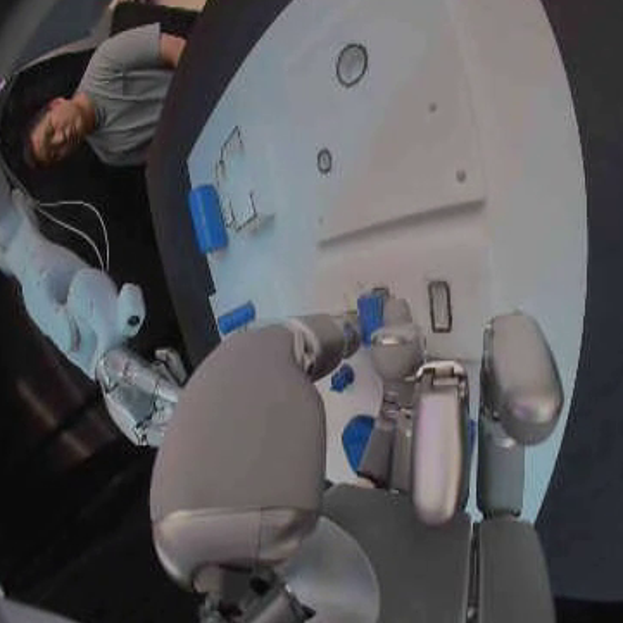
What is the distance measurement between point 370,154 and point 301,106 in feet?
0.212

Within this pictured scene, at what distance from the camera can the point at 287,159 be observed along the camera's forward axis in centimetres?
16.7

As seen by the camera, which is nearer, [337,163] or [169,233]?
[337,163]

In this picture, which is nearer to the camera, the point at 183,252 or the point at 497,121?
the point at 497,121

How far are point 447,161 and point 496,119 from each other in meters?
0.030

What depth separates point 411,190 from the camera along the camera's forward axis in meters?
0.109

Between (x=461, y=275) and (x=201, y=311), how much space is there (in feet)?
1.428

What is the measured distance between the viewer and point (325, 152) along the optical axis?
0.140 metres

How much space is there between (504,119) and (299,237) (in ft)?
0.485

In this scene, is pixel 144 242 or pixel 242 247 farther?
pixel 144 242

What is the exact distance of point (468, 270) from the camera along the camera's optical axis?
0.325 ft

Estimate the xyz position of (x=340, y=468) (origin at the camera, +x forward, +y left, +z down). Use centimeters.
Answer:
(23.9, -3.0, 14.1)

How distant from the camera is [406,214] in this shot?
0.115m

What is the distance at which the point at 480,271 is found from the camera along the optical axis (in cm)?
9.5

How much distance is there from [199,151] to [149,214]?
42.7 centimetres

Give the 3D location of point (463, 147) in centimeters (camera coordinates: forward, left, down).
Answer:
(8.6, -6.7, -6.4)

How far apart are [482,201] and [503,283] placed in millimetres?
35

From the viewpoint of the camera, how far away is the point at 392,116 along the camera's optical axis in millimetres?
105

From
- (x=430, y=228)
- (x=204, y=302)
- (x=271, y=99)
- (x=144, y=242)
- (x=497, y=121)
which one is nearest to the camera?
(x=497, y=121)

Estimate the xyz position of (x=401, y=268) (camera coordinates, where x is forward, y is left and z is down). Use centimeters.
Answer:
(12.5, -4.9, -2.0)

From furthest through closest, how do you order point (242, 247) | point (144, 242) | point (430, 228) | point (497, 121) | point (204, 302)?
point (144, 242)
point (204, 302)
point (242, 247)
point (430, 228)
point (497, 121)

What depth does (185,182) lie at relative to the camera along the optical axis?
33.8 centimetres

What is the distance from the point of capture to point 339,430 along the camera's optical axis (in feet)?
0.724
